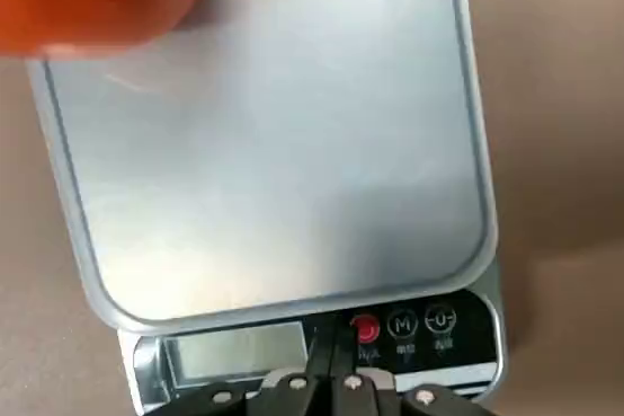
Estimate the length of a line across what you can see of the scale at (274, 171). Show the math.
True span ~ 14.4 cm
Edges: (61, 199), (486, 146)
Span in the image = sqrt((486 - 61)**2 + (199 - 146)**2) = 428 px
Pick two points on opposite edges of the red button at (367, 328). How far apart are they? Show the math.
True span ~ 1.2 cm
Edges: (360, 313), (373, 341)
Span in the image = sqrt((373 - 360)**2 + (341 - 313)**2) = 31 px
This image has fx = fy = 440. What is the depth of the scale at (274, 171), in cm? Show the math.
Depth = focal length * true span / span in the image = 440 * 14.4 / 428 = 14.8 cm
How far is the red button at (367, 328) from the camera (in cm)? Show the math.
Depth = focal length * true span / span in the image = 440 * 1.2 / 31 = 17.0 cm
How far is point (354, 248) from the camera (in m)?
0.15
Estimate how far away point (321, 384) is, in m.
0.12
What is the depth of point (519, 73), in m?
0.18
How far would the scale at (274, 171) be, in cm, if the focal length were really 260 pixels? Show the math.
Depth = focal length * true span / span in the image = 260 * 14.4 / 428 = 8.7 cm
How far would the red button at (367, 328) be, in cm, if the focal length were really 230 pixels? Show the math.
Depth = focal length * true span / span in the image = 230 * 1.2 / 31 = 8.9 cm
